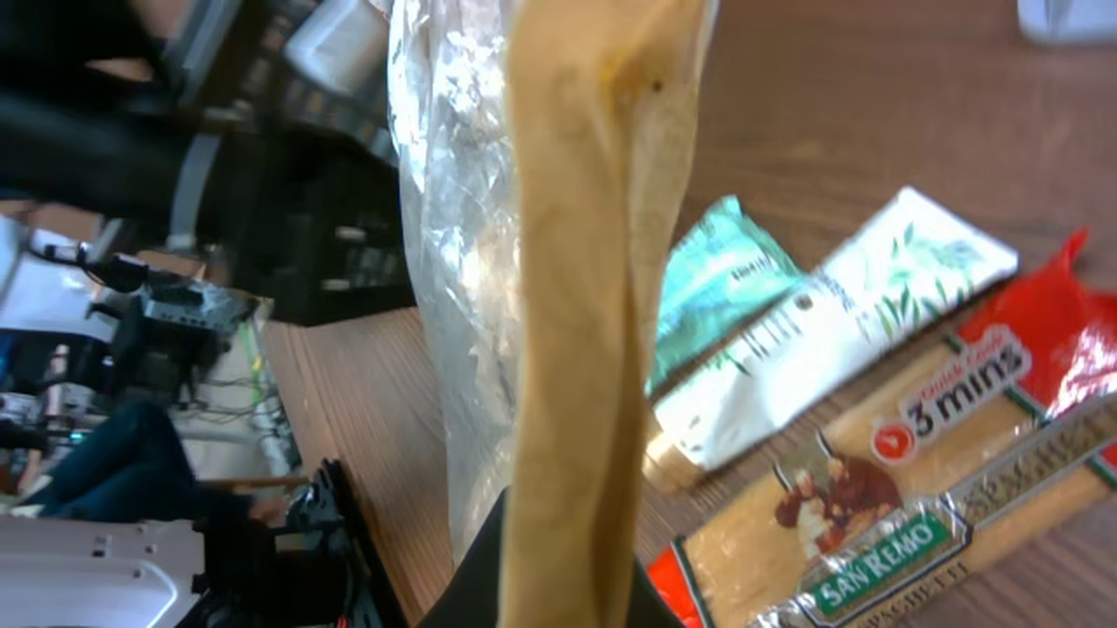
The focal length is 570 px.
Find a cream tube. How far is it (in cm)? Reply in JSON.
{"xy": [917, 260], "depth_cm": 28.0}
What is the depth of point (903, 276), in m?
0.278
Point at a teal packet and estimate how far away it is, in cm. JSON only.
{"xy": [730, 271], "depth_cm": 34.7}
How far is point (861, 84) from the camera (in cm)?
35.5
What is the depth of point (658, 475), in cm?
32.2
